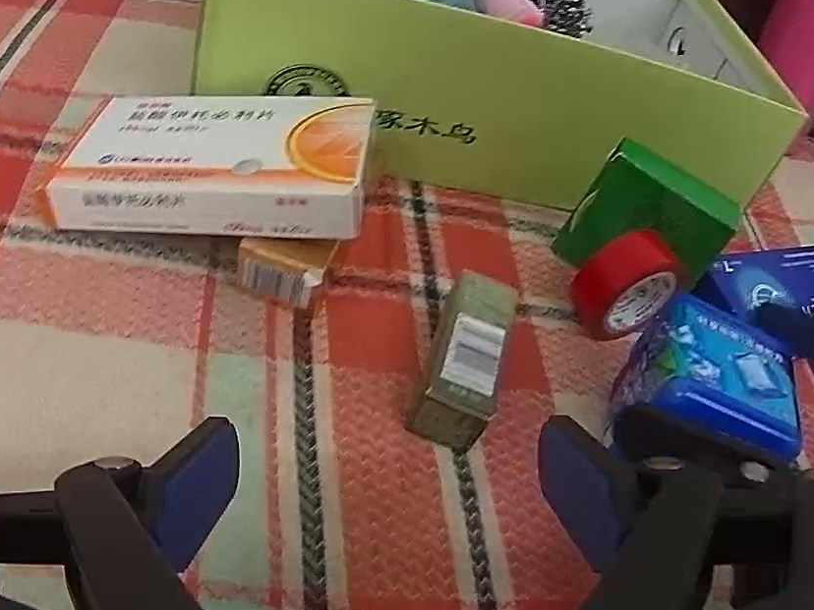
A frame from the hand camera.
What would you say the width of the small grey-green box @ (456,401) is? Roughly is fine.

23 mm

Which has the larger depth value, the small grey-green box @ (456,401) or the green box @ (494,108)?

The green box

